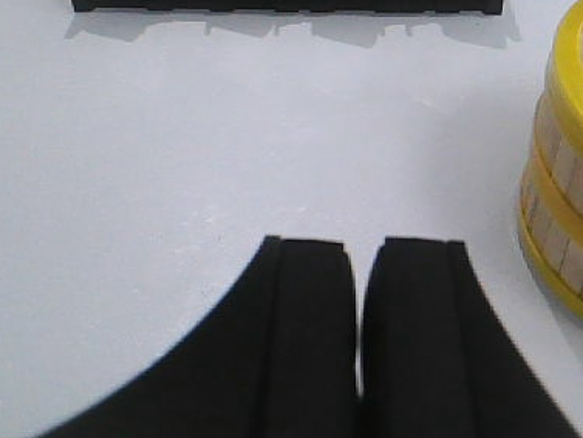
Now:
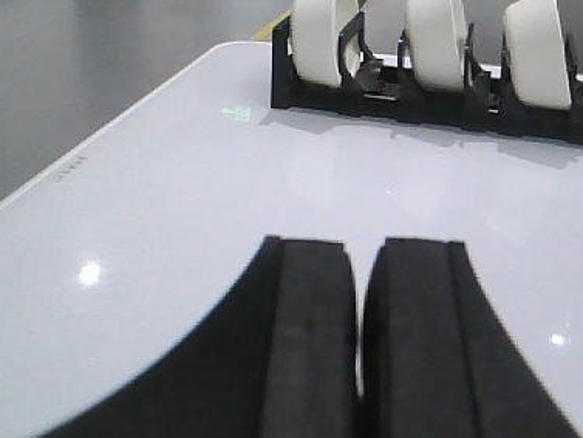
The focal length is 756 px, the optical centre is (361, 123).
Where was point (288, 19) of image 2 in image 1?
out of view
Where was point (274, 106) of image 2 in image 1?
[77, 9]
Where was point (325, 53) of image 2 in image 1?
out of view
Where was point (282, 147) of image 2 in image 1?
[94, 67]
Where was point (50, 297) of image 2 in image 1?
out of view
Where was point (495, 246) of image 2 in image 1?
[311, 158]
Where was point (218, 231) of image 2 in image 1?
[44, 193]
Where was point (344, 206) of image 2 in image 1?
[166, 136]
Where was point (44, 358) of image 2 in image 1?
out of view
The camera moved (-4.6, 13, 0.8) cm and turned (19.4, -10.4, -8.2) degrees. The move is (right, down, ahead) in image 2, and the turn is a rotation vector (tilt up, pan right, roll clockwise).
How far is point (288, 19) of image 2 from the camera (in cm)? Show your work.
Same point in image 1: out of view, so can't triangulate
Depth by eye ≈ 73.1 cm
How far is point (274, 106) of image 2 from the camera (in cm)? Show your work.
Same point in image 1: (77, 9)
Lens distortion: small
With the camera's turn undone = (77, 9) rotated by (-19.4, 10.4, 8.2) degrees = (226, 238)
Shift in y = 238 − 106 = 132 px
Pixels from centre = 238 − 123 = 115 px
Depth = (focal length × move down − pixels from centre × move ahead) ÷ shift = (756 × 13 − 115 × 0.8) ÷ 132 = (9828 − 92) ÷ 132 = 9736 ÷ 132 = 73.8 cm
